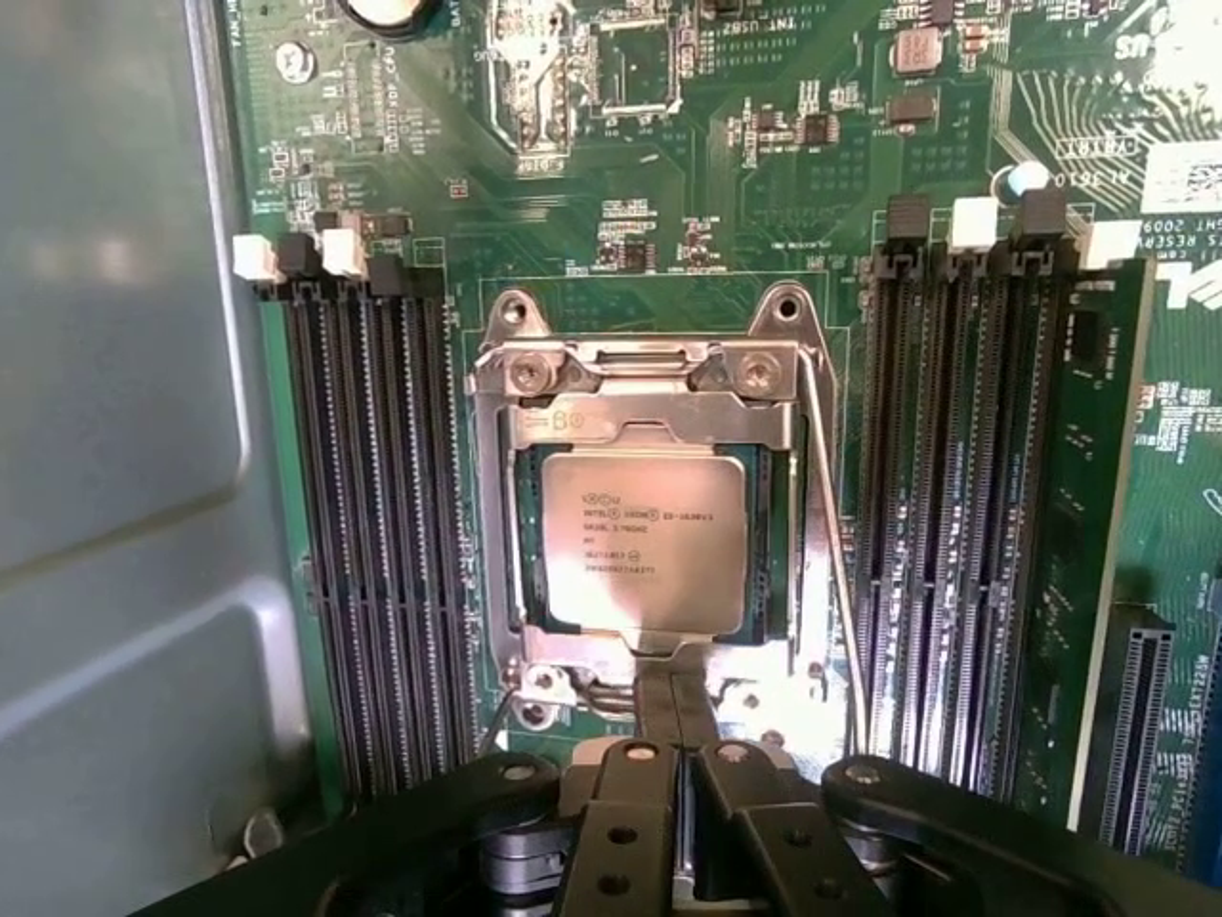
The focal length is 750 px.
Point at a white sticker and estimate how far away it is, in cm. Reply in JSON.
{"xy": [1180, 170], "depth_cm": 12.8}
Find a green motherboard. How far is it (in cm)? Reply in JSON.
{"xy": [642, 163], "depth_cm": 14.8}
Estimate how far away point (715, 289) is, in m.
0.150
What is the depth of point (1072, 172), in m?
0.132
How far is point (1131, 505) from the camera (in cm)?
14.3
